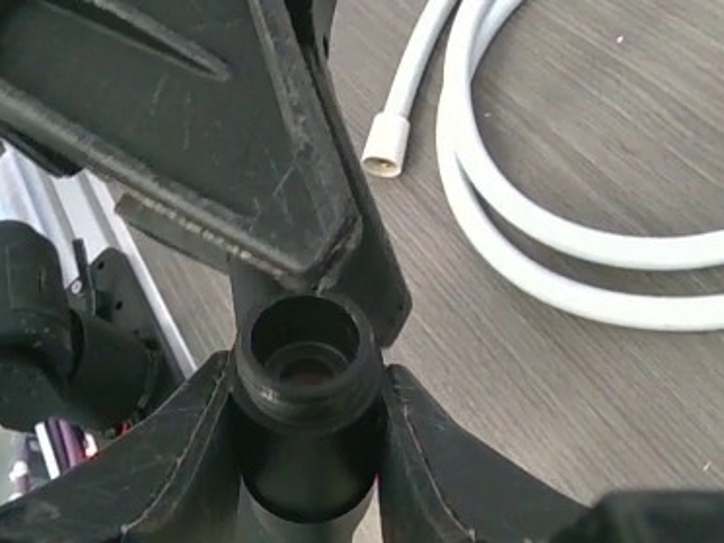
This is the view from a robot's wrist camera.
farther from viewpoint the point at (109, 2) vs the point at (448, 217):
the point at (448, 217)
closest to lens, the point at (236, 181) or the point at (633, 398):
the point at (236, 181)
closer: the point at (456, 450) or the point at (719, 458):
the point at (456, 450)
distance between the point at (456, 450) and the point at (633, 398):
10 in
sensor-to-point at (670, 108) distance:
14 in
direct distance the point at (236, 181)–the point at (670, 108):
11 in
